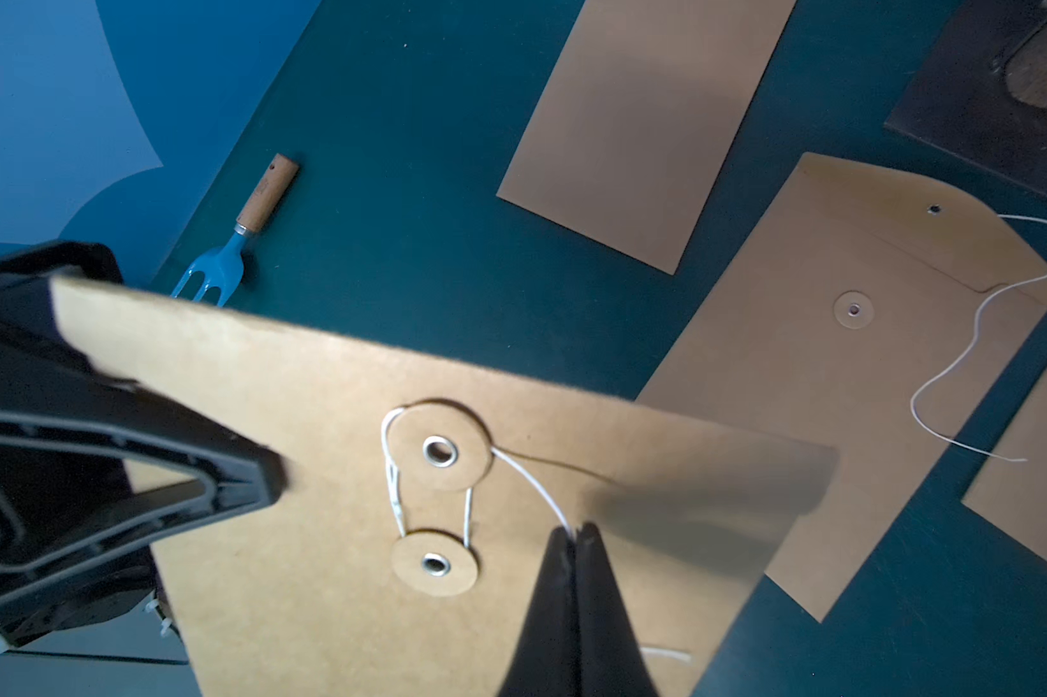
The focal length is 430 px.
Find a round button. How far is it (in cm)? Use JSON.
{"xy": [435, 565], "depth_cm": 12.0}
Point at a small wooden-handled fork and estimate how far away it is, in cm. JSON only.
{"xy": [218, 262], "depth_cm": 45.1}
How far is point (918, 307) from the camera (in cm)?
28.6
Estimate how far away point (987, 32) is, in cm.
30.2
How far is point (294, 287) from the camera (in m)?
0.445
